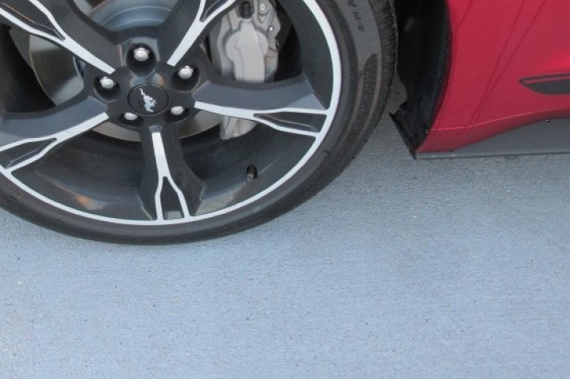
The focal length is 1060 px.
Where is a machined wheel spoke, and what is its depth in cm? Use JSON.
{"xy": [266, 104], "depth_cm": 143.8}
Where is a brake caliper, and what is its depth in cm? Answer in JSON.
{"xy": [246, 51], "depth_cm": 144.1}
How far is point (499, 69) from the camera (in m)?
1.37
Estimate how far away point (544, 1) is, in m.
1.30
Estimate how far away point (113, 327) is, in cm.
150.7
